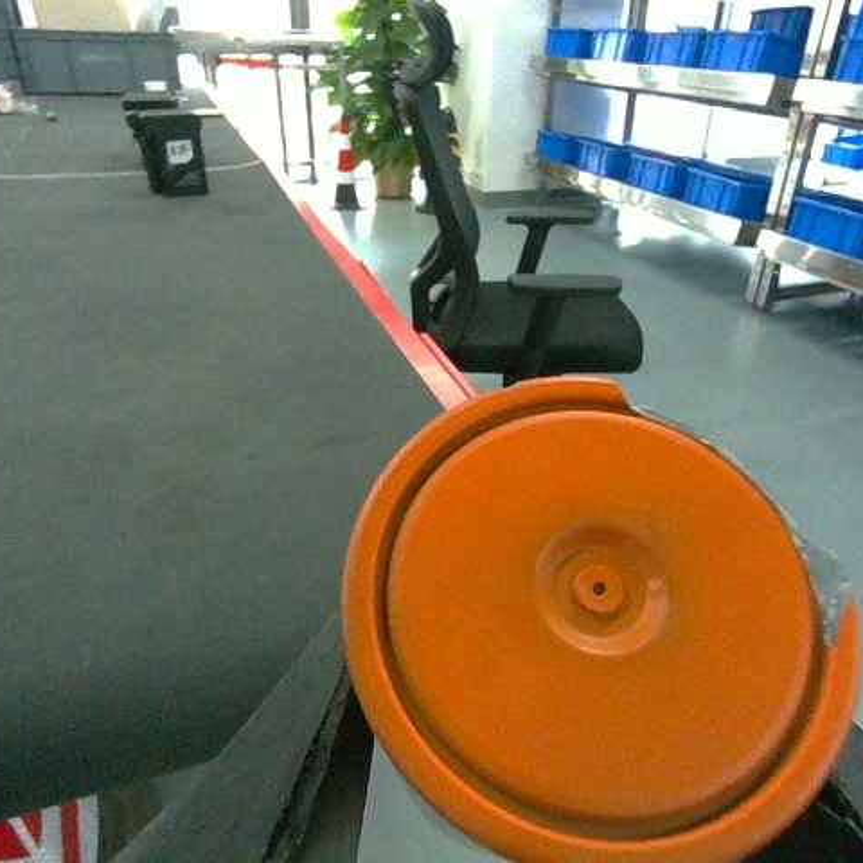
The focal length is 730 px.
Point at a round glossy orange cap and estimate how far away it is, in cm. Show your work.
Location: (592, 664)
Edge pixels: (401, 452), (780, 831)
Apparent size = sqrt((780 - 401)^2 + (831 - 452)^2) = 536 px
Actual size ≈ 4.7 cm
Distance = focal length * actual size / apparent size = 730 * 4.7 / 536 = 6.4 cm
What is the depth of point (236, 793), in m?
0.06
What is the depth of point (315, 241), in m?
1.04
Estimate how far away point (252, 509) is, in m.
0.49
